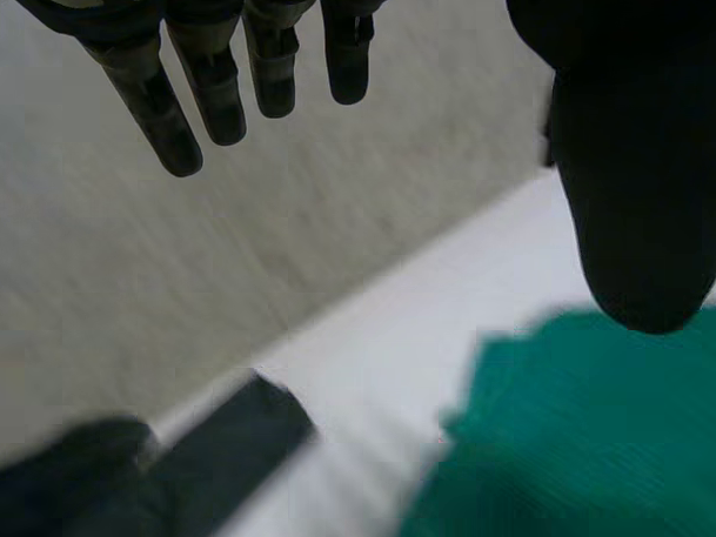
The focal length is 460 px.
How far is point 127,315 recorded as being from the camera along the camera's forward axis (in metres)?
0.599

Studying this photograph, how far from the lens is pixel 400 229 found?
0.748 metres

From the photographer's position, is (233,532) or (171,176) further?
(171,176)

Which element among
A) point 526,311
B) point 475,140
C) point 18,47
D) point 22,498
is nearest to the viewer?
point 22,498

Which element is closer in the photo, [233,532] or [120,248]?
[233,532]

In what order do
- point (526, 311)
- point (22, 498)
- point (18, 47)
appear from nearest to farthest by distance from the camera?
point (22, 498) < point (526, 311) < point (18, 47)

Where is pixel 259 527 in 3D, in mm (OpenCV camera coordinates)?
(-65, 170, 298)

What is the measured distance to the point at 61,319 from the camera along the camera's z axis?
57.1cm

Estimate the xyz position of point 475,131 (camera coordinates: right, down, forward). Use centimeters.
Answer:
(20.3, -23.8, 79.8)

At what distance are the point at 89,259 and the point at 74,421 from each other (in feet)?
0.676

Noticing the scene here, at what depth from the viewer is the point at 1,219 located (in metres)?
0.545

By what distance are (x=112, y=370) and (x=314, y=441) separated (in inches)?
14.36

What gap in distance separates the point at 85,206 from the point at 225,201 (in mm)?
170

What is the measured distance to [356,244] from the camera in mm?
719

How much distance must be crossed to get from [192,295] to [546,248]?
0.453 meters

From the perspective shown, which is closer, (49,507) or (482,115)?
(49,507)

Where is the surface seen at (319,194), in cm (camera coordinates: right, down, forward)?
(-5.8, -11.0, 69.3)

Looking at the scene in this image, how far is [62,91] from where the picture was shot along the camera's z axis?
1.854ft

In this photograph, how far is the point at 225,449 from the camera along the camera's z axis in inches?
13.69

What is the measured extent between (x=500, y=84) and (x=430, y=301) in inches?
19.51

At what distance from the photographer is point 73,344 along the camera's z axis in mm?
577

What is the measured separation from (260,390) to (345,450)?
0.451 ft

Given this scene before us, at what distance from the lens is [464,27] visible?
2.569 ft
